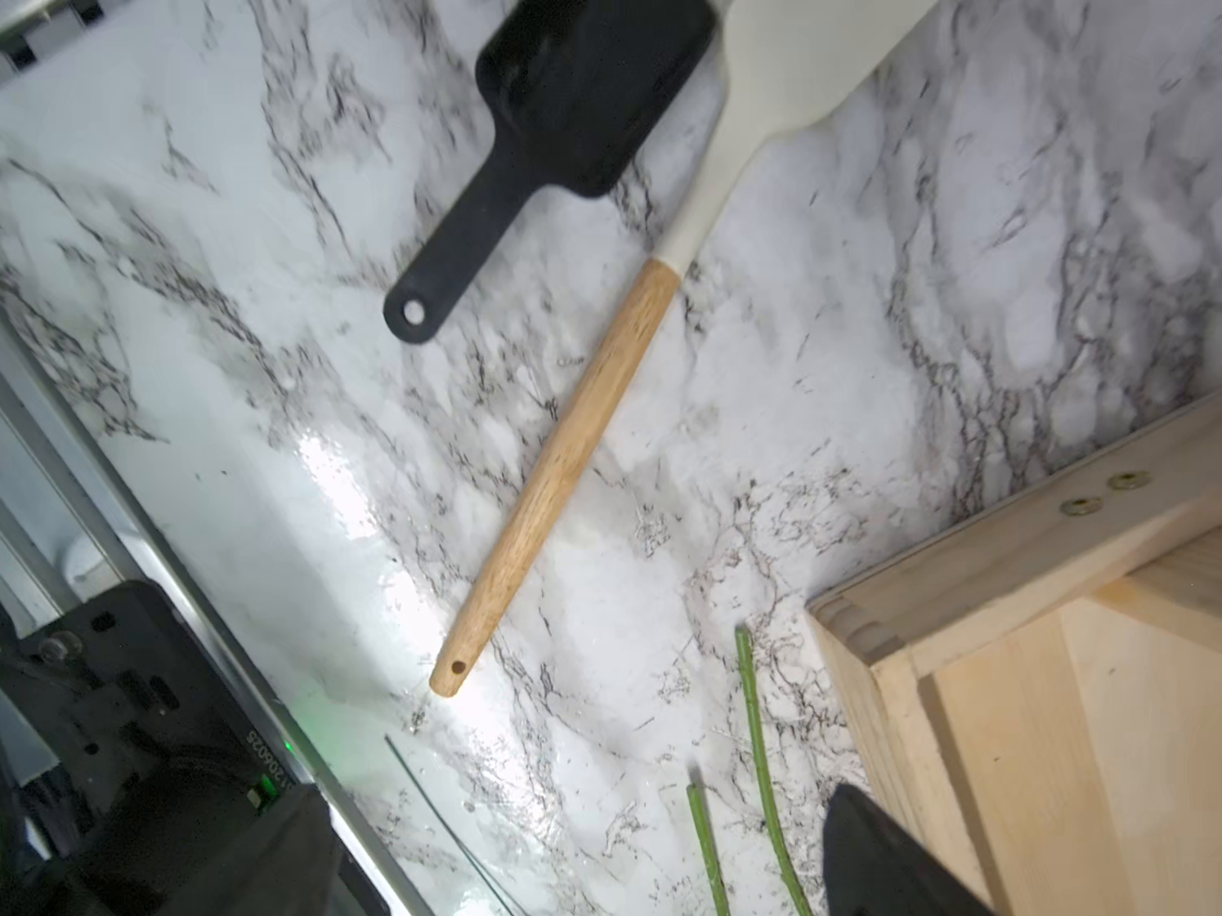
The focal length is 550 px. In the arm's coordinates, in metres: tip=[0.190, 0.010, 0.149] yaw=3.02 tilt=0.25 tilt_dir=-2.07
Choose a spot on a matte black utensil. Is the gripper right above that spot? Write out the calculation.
Matte black utensil: pixel (528, 145)
Going straight down, the gripper lands at: (535, 561)
Offset right in the image ~ -0.001 m
Offset up in the image ~ 0.133 m
Image right, in the arm's axes = (cos(yaw), sin(yaw)) = (cos(3.02), sin(3.02)) = (-0.993, 0.121)
Image up, in the arm's axes = (-sin(yaw), cos(yaw)) = (-0.121, -0.993)
Move = offset right * image right + offset up * image up = -0.001 * (-0.993, 0.121) + 0.133 * (-0.121, -0.993) = (-0.015, -0.132) m
Goal = tip + move = (0.190, 0.010) + (-0.015, -0.132) = (0.175, -0.122) m
Length of the move = sqrt((-0.015)**2 + (-0.132)**2) = 0.133 m
Lined up (within 0.02 m)? 0.133 >= 0.02, so no
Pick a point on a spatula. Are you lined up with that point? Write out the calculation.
Spatula: pixel (569, 458)
Going straight down, the gripper lands at: (535, 561)
Offset right in the image ~ 0.013 m
Offset up in the image ~ 0.038 m
Image right, in the arm's axes = (cos(yaw), sin(yaw)) = (cos(3.02), sin(3.02)) = (-0.993, 0.121)
Image up, in the arm's axes = (-sin(yaw), cos(yaw)) = (-0.121, -0.993)
Move = offset right * image right + offset up * image up = 0.013 * (-0.993, 0.121) + 0.038 * (-0.121, -0.993) = (-0.018, -0.036) m
Goal = tip + move = (0.190, 0.010) + (-0.018, -0.036) = (0.172, -0.026) m
Length of the move = sqrt((-0.018)**2 + (-0.036)**2) = 0.040 m
Lined up (within 0.02 m)? 0.040 >= 0.02, so no
